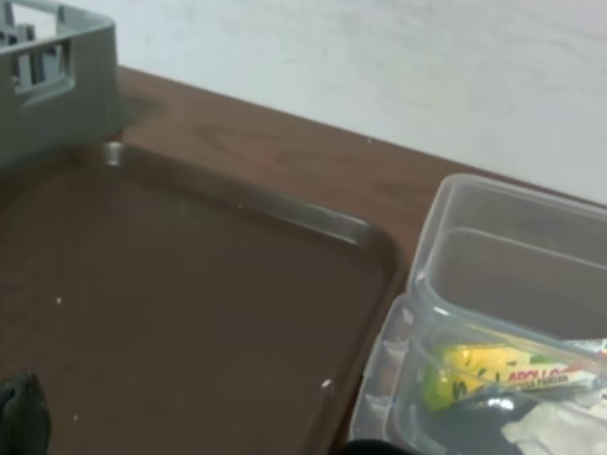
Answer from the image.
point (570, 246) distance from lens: 0.328 meters.
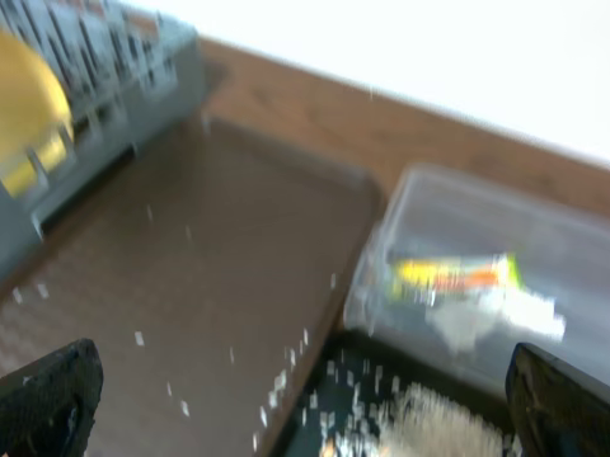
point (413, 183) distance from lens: 0.392 meters.
